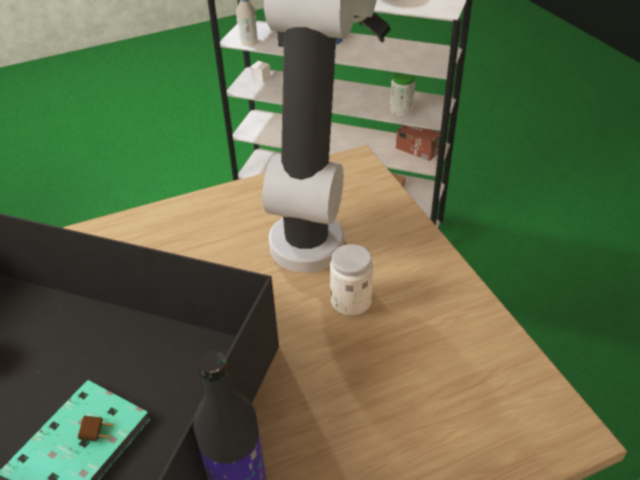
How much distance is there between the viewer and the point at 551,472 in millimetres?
942

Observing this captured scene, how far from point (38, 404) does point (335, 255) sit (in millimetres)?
526

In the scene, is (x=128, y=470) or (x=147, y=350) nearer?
(x=128, y=470)

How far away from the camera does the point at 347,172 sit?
1469mm

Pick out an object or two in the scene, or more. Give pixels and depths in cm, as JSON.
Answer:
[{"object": "jar", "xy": [351, 279], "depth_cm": 110.0}, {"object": "bottle", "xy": [226, 426], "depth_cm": 76.9}]

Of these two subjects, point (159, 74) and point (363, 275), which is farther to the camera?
point (159, 74)

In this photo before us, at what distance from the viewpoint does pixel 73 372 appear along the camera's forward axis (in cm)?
108.7

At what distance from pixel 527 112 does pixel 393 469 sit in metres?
2.424

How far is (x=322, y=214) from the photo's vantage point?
1151 mm

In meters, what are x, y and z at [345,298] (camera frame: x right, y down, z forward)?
(0.043, 0.099, 1.131)

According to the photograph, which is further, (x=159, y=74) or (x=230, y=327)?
(x=159, y=74)

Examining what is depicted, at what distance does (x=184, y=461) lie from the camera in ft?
2.699

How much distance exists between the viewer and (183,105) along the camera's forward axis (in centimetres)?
315.5

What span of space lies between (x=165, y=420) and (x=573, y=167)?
7.235 ft

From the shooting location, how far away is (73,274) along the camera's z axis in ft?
3.846

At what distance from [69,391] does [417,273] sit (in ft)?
2.071

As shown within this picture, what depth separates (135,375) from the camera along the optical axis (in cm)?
107.9

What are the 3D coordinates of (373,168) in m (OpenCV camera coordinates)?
(0.119, -0.158, 1.477)
